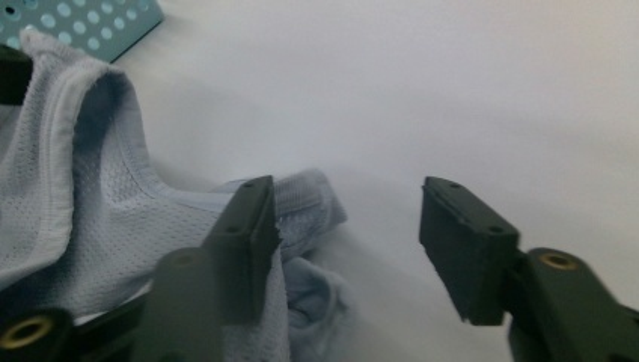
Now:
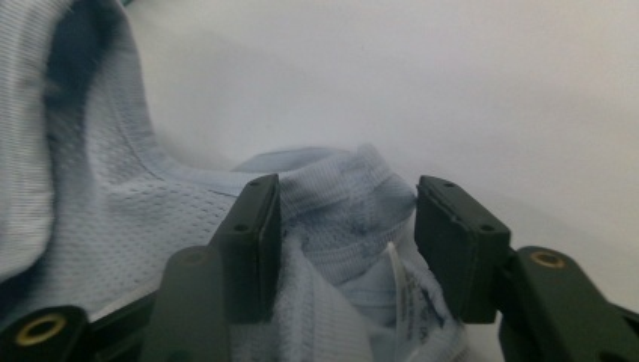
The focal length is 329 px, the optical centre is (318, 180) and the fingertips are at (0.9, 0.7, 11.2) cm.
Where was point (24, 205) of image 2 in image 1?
[52, 219]
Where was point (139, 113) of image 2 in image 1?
[139, 152]
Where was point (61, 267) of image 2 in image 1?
[78, 266]
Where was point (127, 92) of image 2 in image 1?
[131, 138]
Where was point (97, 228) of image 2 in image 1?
[102, 237]
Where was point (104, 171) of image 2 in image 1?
[110, 193]
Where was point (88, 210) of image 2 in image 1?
[98, 224]
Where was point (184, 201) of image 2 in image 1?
[170, 213]
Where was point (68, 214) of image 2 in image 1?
[85, 228]
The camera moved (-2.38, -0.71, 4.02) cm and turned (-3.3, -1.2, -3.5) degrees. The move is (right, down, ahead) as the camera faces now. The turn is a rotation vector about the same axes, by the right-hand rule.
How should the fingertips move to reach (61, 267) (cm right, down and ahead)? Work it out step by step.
Same point in image 1: (78, 266)
Lens distortion: small
Without the rotation = (78, 266) rotated by (3.3, 1.2, 3.5) degrees = (87, 231)
Disparity in y = 231 − 267 = -36 px
Pixels from centre = 231 − 180 = 51 px
Depth = (focal length × move down − pixels from centre × move ahead) / disparity = (329 × (-0.71) − 51 × 4.02) / (-36) = (-233.59 − 205.02) / (-36) = -438.61 / (-36) = 12.2 cm
Right of the camera ≈ -9.7 cm
Down from the camera ≈ 3.3 cm
From the fingertips = (right, down, depth) − fingertips = (-9.7, 3.3, 12.2) − (0.9, 0.7, 11.2) = (-10.6, 2.6, 1.0) cm
Between the fingers? no
